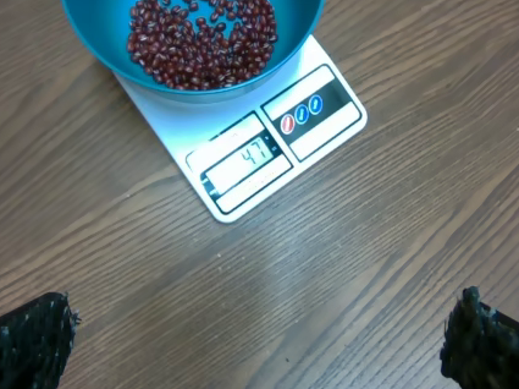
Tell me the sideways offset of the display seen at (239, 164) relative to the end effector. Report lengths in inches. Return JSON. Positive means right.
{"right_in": -0.8}

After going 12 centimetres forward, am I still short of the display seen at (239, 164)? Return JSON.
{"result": true}

